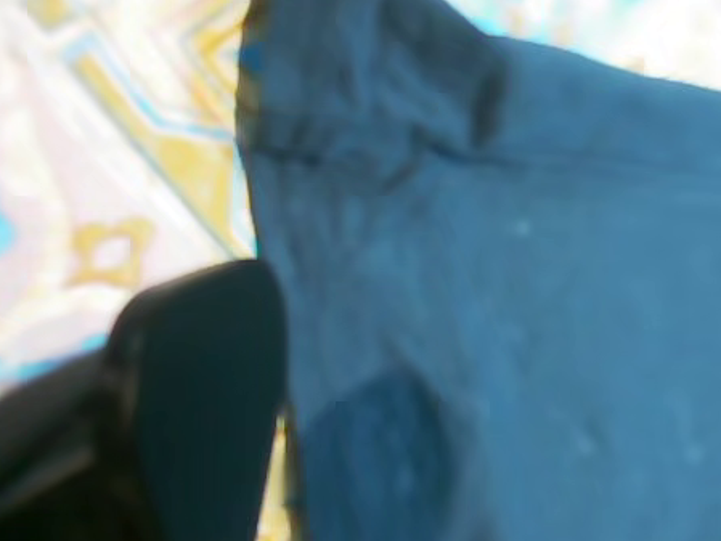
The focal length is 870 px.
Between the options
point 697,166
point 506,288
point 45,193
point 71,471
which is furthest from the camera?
point 697,166

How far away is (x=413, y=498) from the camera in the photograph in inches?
7.43

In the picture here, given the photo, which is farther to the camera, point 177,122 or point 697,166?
point 697,166

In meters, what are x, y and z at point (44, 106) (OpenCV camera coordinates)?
(-0.055, -0.028, 0.178)

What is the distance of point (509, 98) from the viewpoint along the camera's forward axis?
22.0cm

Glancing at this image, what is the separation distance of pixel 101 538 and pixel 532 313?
14.7 cm

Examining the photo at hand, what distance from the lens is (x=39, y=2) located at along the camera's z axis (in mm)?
182

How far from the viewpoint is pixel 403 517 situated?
0.612 ft

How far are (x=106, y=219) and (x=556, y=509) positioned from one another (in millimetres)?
117

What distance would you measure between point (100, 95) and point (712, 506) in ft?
0.59

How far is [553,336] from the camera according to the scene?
21.4 centimetres

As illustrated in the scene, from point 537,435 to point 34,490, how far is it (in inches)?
5.83

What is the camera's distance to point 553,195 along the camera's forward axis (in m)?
0.22

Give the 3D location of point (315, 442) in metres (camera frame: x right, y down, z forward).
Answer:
(-0.008, 0.035, 0.182)

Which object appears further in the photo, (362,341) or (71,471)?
(362,341)

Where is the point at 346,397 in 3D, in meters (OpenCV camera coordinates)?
(-0.002, 0.027, 0.188)

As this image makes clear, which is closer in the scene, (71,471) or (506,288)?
(71,471)

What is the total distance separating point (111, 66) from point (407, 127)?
0.06 metres

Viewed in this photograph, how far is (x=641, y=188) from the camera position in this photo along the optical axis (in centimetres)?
23.8

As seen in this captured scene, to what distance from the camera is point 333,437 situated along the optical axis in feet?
0.60

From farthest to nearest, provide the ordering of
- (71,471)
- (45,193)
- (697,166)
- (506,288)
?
(697,166) > (506,288) > (45,193) > (71,471)

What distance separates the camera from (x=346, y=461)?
18.4 cm

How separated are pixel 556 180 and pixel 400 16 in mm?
55
